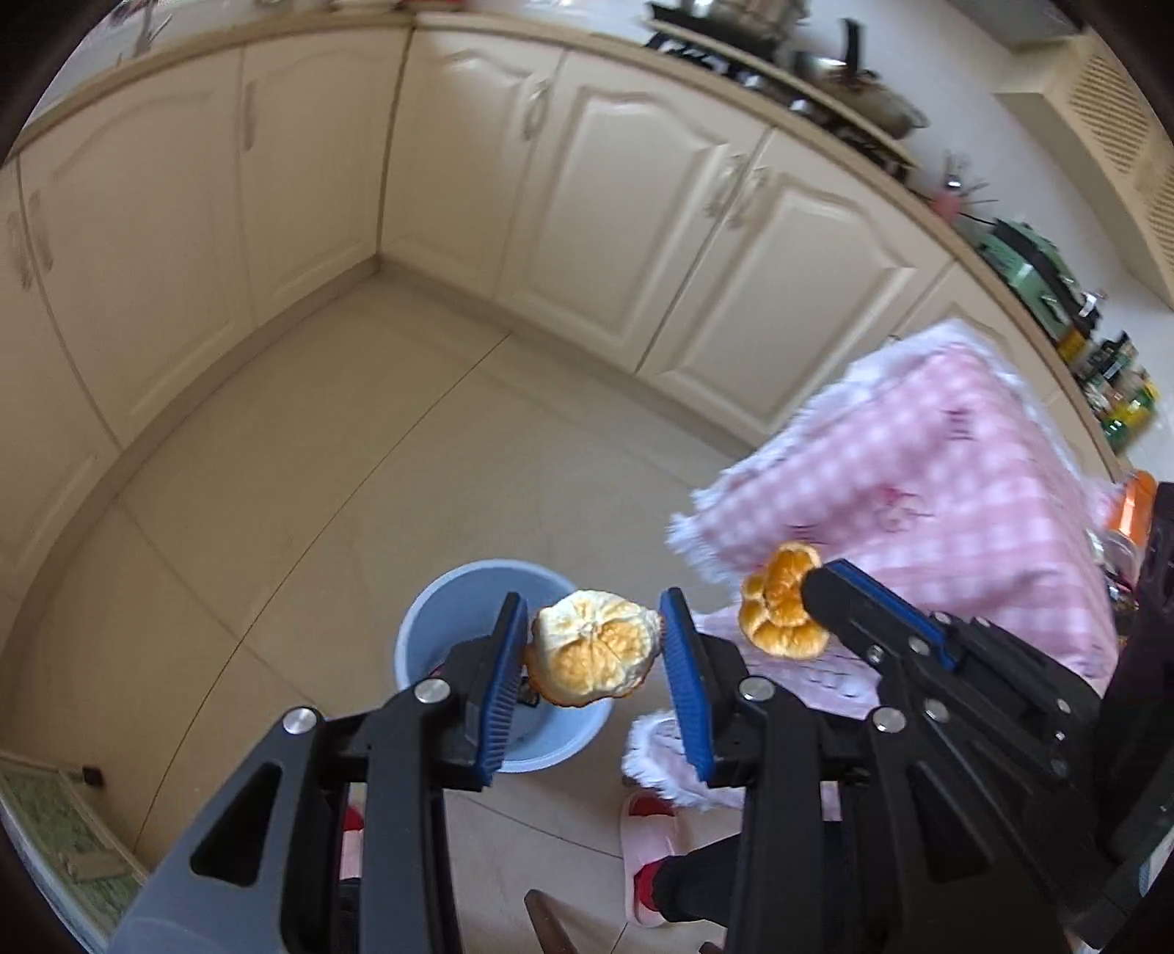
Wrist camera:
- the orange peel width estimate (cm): 3
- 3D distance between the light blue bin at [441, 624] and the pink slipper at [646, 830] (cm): 46
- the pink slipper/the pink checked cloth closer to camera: pink checked cloth
